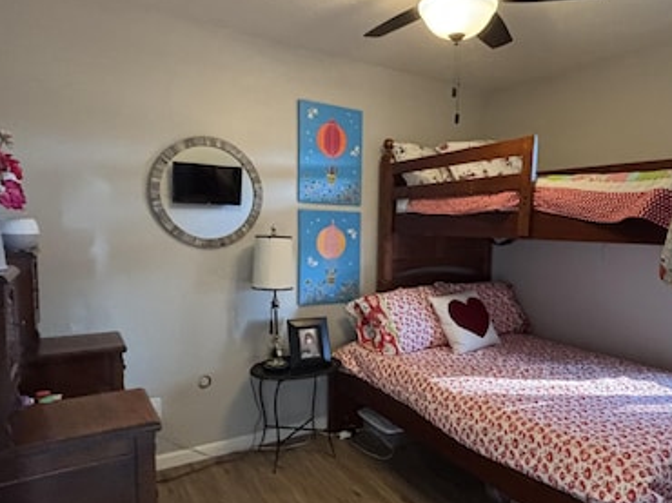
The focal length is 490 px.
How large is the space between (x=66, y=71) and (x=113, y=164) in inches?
18.2

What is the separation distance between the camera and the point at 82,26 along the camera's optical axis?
8.40 feet

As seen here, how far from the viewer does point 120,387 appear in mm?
2200

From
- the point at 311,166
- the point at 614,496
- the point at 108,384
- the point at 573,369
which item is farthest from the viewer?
the point at 311,166

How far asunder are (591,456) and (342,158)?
2239 mm

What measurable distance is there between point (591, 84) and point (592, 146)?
0.38 metres

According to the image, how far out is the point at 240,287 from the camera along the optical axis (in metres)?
2.95

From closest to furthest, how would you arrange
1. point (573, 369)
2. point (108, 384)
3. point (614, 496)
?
point (614, 496)
point (108, 384)
point (573, 369)

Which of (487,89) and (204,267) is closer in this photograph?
(204,267)

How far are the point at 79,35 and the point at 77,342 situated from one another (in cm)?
147

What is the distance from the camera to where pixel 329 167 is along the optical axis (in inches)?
125

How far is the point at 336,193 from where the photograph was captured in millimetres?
3207

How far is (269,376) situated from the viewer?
271 centimetres

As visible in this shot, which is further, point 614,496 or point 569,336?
point 569,336

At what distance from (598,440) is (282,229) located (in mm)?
2050

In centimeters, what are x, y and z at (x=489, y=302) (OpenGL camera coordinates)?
(109, -36, -334)

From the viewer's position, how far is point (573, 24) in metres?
2.46

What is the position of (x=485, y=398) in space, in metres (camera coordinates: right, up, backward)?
(0.67, -0.66, -2.10)

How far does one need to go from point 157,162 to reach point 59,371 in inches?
45.5

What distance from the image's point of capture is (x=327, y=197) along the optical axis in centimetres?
318

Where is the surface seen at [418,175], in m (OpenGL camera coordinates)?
(0.54, 0.47, -3.09)

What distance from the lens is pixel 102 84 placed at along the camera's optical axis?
8.55ft
